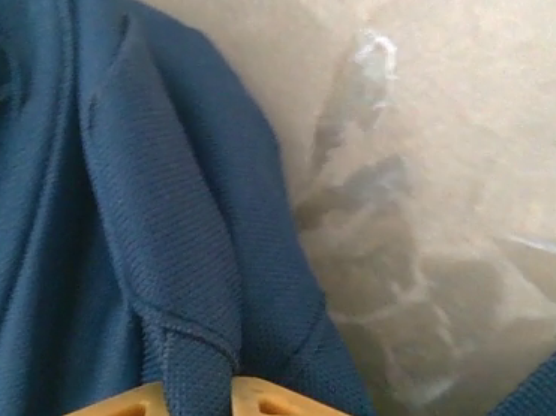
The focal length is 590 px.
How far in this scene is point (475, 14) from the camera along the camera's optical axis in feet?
0.396

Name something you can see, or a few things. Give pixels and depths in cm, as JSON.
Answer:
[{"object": "strap", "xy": [177, 247], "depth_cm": 9.0}]

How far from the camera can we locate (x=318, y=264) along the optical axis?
0.472ft

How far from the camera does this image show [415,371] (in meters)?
0.133

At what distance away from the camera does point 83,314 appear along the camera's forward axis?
0.108 m

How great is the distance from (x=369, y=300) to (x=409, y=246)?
0.052 feet

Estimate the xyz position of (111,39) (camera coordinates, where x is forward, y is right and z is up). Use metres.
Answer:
(0.102, -0.030, 0.030)

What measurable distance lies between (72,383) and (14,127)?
0.050 metres

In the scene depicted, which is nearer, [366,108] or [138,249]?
[138,249]

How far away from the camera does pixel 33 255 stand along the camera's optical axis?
0.100 m

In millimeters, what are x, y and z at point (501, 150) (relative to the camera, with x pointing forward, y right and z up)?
(121, 43, 11)

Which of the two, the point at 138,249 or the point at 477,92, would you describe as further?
the point at 477,92

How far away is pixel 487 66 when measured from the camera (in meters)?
0.120

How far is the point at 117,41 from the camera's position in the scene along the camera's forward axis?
10.2 centimetres

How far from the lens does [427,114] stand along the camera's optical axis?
0.127m

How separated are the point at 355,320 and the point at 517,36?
0.069m

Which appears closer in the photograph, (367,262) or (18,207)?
(18,207)

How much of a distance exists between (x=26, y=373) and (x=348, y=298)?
73mm
